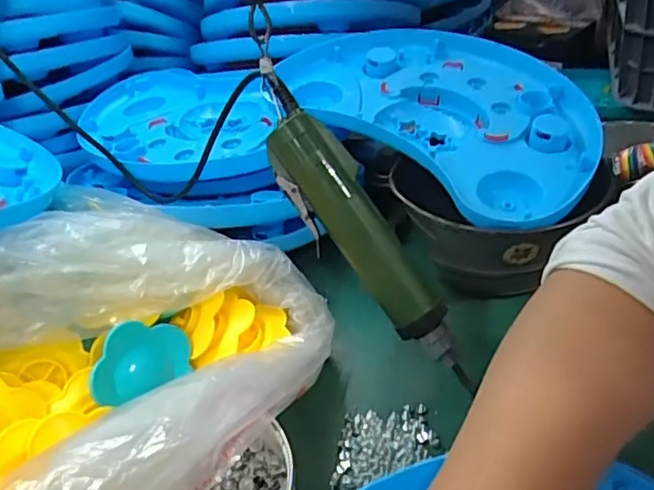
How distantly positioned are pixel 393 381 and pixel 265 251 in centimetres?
15.3

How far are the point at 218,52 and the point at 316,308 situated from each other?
0.409 metres

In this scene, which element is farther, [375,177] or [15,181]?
[375,177]

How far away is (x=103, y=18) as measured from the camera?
72.4 cm

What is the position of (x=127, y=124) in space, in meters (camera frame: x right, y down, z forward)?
(-0.227, -0.136, 0.674)

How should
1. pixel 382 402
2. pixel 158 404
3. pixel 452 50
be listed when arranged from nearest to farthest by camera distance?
pixel 158 404 < pixel 382 402 < pixel 452 50

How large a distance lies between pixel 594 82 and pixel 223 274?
0.597 m

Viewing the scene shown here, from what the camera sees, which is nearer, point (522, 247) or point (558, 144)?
point (522, 247)

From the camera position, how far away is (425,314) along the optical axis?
0.437m

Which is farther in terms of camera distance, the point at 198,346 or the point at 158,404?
the point at 198,346

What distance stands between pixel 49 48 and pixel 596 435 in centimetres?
68.5

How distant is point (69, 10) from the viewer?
26.99 inches

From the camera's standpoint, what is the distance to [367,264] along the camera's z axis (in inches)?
17.23

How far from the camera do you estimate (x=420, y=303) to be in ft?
1.436

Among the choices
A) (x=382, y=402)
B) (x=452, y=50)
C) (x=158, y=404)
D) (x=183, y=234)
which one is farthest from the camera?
(x=452, y=50)

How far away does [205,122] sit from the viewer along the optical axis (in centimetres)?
68.8

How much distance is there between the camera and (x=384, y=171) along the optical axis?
2.167 ft

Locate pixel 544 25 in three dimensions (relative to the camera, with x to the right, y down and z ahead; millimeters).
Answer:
(302, -305, 822)

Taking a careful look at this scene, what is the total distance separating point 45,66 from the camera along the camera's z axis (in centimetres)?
69.0

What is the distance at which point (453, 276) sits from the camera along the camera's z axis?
1.763ft

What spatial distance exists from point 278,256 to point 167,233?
0.095m

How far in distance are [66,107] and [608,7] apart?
2.477ft

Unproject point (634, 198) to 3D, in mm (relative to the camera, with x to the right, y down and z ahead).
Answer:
(166, -25, 319)
